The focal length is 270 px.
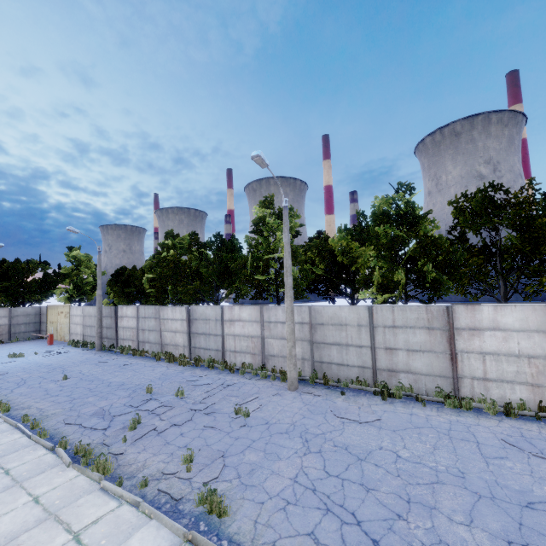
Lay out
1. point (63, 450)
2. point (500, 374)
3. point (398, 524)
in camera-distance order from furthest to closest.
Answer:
1. point (500, 374)
2. point (63, 450)
3. point (398, 524)

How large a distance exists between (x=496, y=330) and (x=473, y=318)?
2.51 feet

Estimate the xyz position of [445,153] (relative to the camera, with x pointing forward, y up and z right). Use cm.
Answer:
(6925, 3019, 4382)

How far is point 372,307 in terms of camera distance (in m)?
12.3

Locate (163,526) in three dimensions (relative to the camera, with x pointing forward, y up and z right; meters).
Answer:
(5.35, -4.97, -2.15)

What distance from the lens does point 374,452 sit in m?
7.57

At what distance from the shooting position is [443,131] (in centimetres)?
6881

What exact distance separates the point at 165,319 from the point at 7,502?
13.9m

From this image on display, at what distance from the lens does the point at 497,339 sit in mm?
10086

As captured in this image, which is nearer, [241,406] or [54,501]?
[54,501]

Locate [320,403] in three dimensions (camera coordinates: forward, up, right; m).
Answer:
(10.88, -5.22, 1.89)

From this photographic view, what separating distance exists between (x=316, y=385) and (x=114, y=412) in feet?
28.4

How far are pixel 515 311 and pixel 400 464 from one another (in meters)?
7.10

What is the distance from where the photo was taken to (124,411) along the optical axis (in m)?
10.8

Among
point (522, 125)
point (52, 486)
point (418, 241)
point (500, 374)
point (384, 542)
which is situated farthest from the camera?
point (522, 125)

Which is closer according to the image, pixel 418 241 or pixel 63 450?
pixel 63 450

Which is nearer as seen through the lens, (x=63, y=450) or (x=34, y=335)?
(x=63, y=450)

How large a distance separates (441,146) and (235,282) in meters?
75.5

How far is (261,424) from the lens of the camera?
9.40 m

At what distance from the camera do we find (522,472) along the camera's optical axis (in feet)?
21.5

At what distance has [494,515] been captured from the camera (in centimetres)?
538

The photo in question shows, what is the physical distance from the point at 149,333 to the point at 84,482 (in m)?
15.1

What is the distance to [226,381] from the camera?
13891 mm
